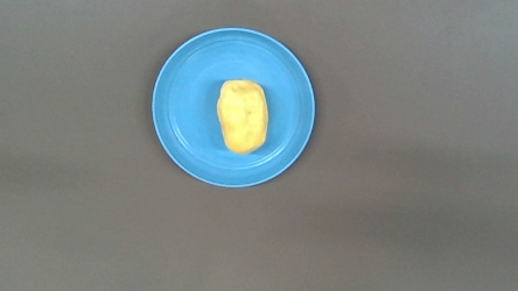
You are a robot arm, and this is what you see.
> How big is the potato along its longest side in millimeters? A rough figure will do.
90
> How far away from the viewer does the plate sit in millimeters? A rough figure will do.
571
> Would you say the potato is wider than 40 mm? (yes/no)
yes
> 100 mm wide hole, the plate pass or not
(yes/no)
no
